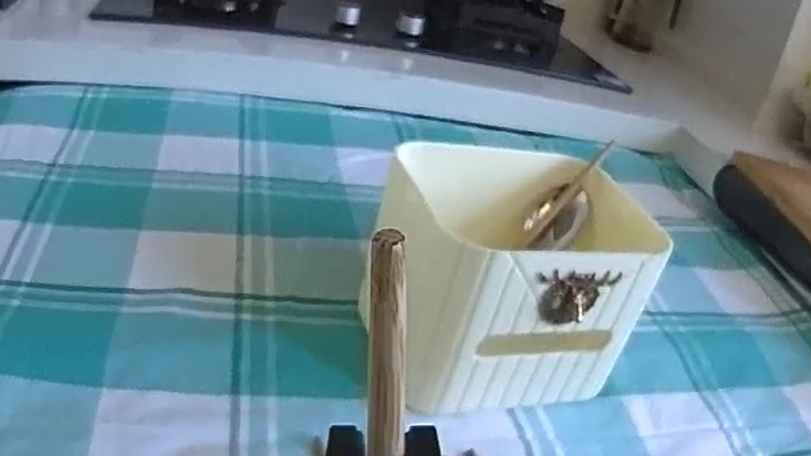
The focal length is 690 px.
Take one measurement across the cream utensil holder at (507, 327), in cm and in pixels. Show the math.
Real span: about 17.5 cm
Edges: (515, 151), (539, 404)
Span in pixels = sqrt((539 - 515)^2 + (404 - 151)^2) = 254 px
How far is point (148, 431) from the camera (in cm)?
35.8
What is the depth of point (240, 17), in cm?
83.6
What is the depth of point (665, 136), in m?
0.86
